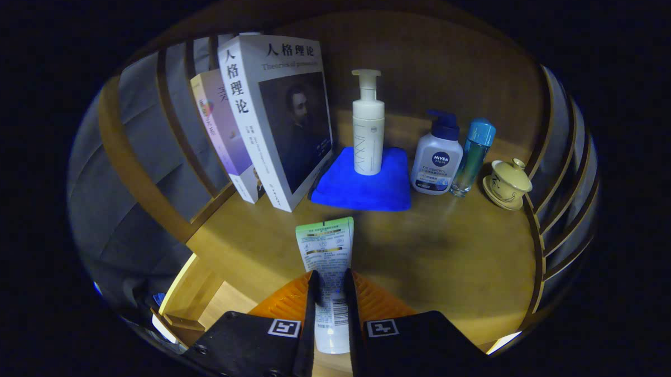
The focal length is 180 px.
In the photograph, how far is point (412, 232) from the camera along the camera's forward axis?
20.3cm

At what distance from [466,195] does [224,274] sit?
376mm

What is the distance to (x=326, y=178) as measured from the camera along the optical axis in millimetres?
263

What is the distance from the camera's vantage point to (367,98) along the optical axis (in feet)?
0.654

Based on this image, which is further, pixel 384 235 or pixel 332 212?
pixel 332 212

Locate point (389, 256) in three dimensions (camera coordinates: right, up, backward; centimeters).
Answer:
(6.0, -8.5, -18.3)

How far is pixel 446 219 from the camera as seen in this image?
0.689 feet

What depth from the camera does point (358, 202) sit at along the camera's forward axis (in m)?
0.236

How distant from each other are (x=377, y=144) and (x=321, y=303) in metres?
0.220

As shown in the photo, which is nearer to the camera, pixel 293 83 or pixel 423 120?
pixel 293 83

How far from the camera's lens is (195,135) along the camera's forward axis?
1.777 ft

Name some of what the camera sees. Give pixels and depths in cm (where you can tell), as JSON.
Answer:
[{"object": "slim teal bottle", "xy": [473, 154], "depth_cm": 18.2}, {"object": "brown wooden worktop", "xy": [448, 260], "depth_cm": 16.4}, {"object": "tall white pump bottle", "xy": [368, 131], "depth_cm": 22.3}, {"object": "folded blue cloth", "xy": [364, 187], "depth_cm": 24.3}, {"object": "saucer", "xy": [506, 206]}, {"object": "open drawer", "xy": [208, 304], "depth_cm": 20.8}]

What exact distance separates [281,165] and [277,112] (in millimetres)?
73

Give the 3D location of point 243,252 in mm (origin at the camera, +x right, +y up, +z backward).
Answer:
(-120, -94, -201)

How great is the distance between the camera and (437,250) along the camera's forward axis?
0.582 ft

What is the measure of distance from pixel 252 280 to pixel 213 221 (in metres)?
0.142

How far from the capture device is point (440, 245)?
0.182m
